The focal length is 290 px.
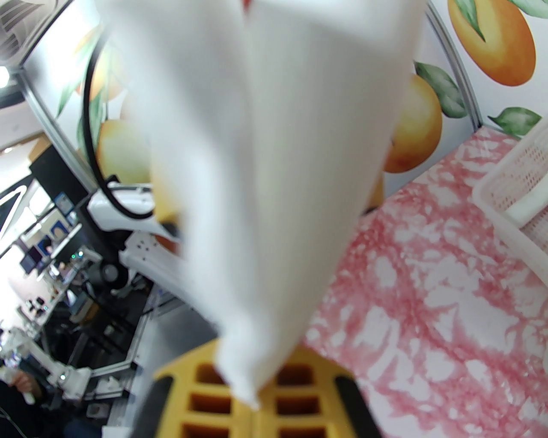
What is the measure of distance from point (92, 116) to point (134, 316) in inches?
115.59

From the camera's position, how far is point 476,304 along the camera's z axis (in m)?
0.301

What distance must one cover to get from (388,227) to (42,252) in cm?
416.8

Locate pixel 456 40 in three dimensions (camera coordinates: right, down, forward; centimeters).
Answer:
(52.2, -43.8, 49.2)

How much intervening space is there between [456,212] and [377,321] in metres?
0.271

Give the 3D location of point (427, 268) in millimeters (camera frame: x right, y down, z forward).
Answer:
(297, 108, 422)

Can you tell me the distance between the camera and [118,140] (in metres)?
0.649

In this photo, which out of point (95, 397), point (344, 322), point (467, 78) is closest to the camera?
point (344, 322)

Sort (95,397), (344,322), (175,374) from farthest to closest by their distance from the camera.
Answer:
(95,397) → (344,322) → (175,374)

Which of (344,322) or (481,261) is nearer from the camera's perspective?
(481,261)

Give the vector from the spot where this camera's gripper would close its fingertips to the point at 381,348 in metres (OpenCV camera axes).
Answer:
(0.188, 0.168, 0.276)

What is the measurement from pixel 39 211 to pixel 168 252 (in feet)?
14.511

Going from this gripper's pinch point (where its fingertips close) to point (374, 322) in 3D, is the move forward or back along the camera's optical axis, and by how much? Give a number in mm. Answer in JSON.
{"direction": "forward", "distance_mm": 324}

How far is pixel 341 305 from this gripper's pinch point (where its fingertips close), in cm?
45.3

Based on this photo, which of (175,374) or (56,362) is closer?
(175,374)

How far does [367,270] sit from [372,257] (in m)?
0.035

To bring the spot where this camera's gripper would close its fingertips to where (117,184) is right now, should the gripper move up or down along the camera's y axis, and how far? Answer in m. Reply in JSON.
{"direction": "up", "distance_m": 0.086}

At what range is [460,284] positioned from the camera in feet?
1.146

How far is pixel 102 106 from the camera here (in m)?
0.611

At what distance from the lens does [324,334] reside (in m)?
0.462

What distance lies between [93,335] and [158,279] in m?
2.830

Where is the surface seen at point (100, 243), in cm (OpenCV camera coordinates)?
(-24.7, 5.7, 39.9)

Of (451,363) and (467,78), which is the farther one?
(467,78)

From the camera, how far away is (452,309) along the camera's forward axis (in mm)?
328

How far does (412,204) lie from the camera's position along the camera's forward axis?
572 millimetres

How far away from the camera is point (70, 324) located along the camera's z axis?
278.6 cm

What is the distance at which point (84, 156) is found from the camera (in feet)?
2.184
